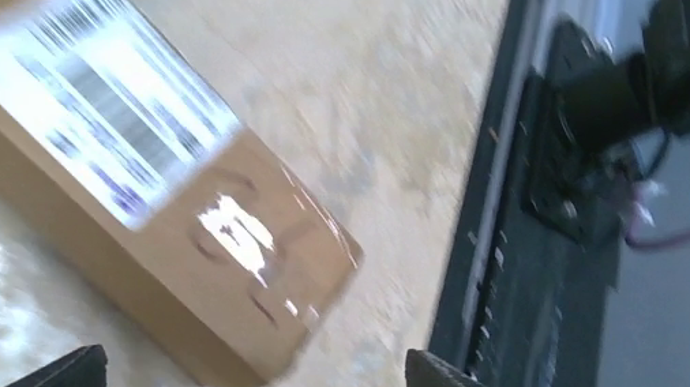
the black base rail at pixel (547, 214) lateral position vs fingertips (centimeters; count left as positive): -20.4
distance from camera to the black base rail at pixel (547, 214) (centimeters): 38.7
